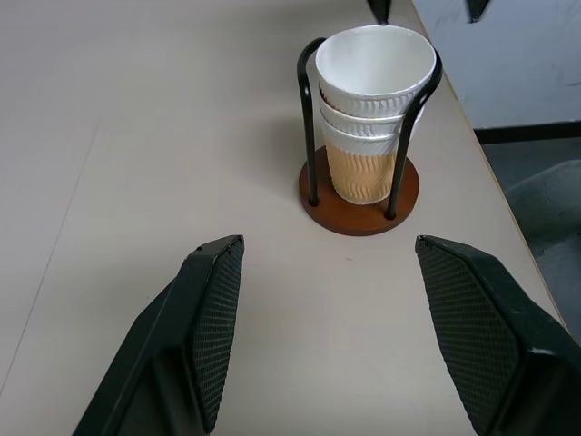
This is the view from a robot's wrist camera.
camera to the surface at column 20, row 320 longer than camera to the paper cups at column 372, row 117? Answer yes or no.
Yes

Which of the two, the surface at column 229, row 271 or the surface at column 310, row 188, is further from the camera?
The surface at column 310, row 188

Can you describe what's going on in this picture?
A stack of paper cups sits in a holder with a round wooden base and black uprights, near the edge of a pale tabletop. Two dark gripper fingers with ridged pads reach in from the bottom of the view, and the rest of the table is mostly bare.

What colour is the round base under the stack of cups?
The round base is reddish brown.

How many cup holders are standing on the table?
Just one.

